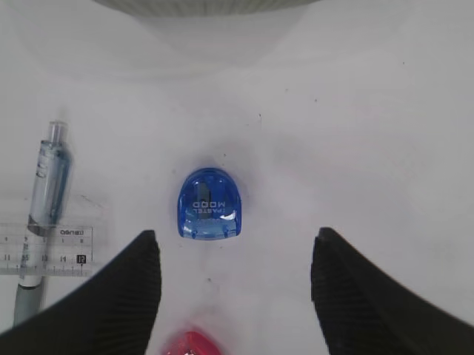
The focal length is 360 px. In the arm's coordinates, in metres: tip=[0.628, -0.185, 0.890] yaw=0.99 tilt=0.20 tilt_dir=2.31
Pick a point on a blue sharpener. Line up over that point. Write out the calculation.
Blue sharpener: at (210, 205)
Where the gripper would land: (224, 172)
Offset right in the picture ≈ -0.008 m
Offset up in the picture ≈ -0.017 m
Picture right, in the arm's axes = (cos(yaw), sin(yaw)) = (cos(0.99), sin(0.99)) = (0.549, 0.836)
Picture up, in the arm's axes = (-sin(yaw), cos(yaw)) = (-0.836, 0.549)
Move = offset right × picture right + offset up × picture up = -0.008 × (0.549, 0.836) + (-0.017) × (-0.836, 0.549) = (0.010, -0.016) m
Goal = tip + move = (0.628, -0.185) + (0.010, -0.016) = (0.638, -0.201) m
Distance to move = √(0.010² + (-0.016)²) = 0.019 m
Lined up before the move (within 0.02 m)? 0.019 < 0.02, so yes
